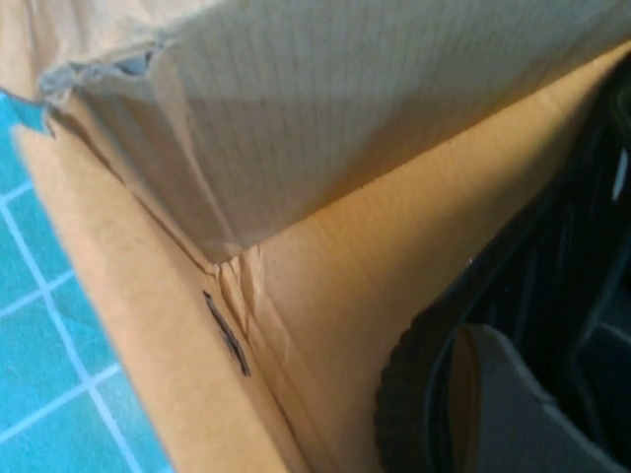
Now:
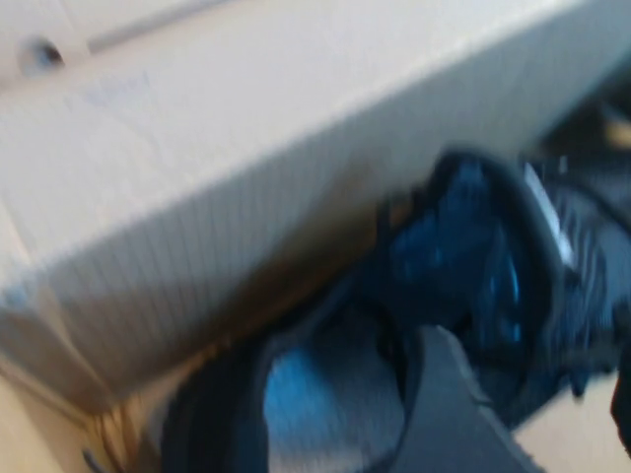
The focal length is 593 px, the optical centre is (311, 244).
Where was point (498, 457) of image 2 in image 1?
on the gripper
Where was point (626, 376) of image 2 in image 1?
on the gripper
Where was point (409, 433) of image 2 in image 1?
on the gripper
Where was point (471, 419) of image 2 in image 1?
on the gripper
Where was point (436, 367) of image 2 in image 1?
on the gripper
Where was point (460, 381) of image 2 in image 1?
on the gripper
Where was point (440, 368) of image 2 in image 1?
on the gripper
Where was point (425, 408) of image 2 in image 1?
on the gripper
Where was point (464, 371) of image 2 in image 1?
on the gripper
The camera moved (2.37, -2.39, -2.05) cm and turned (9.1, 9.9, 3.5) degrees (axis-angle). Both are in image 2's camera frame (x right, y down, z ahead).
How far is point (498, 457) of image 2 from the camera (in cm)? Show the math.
Same point in image 1: it moves with the camera, so can't triangulate
Depth by eye ~ 6.5 cm
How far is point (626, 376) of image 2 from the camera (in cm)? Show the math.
Same point in image 1: it moves with the camera, so can't triangulate
Depth by eye ~ 11.4 cm
